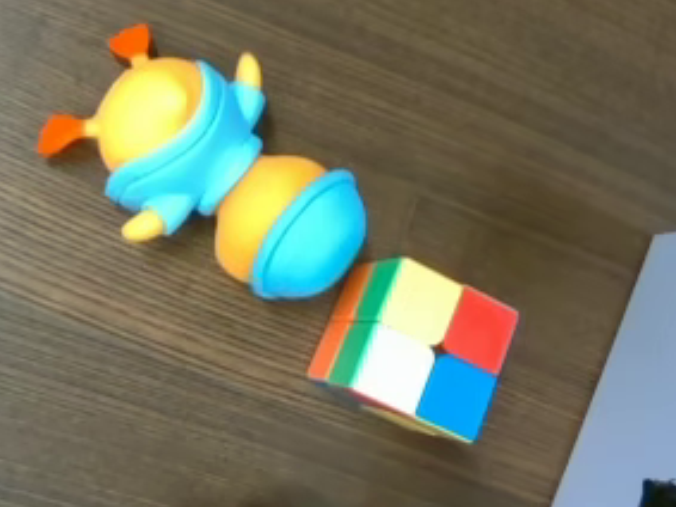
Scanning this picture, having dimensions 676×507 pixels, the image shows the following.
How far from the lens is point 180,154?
254mm

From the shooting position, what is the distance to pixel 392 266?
27.3cm

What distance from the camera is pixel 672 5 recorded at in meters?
0.388

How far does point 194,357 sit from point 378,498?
0.305 feet

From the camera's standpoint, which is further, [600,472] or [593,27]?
[593,27]

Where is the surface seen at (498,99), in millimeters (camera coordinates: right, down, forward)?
(70, -68, 349)

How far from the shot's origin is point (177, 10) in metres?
0.303

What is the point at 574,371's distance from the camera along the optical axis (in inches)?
13.72

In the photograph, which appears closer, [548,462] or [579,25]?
[548,462]

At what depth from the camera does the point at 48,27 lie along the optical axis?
0.285 meters

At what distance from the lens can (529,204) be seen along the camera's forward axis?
349 millimetres

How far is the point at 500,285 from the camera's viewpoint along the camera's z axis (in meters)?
0.340

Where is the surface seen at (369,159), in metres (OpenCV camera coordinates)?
(0.012, -0.039, 0.325)

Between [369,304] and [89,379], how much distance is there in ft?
0.345

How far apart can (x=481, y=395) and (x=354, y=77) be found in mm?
140

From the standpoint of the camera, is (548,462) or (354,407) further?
(548,462)

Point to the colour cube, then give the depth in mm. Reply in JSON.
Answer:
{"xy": [414, 345], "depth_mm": 268}
